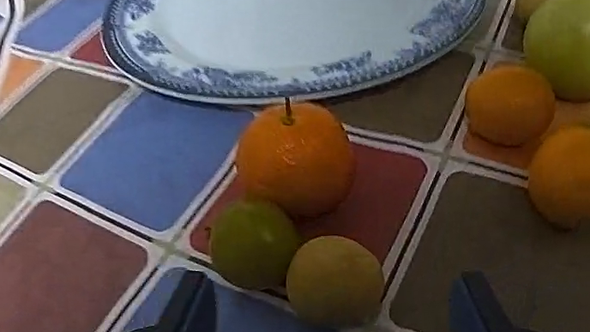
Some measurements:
Input: Which way does the yellow-green fruit at (335, 283) need to move relative to the camera to reach the blue-rimmed white plate at (316, 4), farther or closer?
Output: farther
Input: Is the yellow-green fruit at (335, 283) less broad than 4.2 cm? Return a boolean.
Output: True
Input: Determine whether the yellow-green fruit at (335, 283) is down or up from the blue-rimmed white plate at (316, 4) in the image.
Output: down
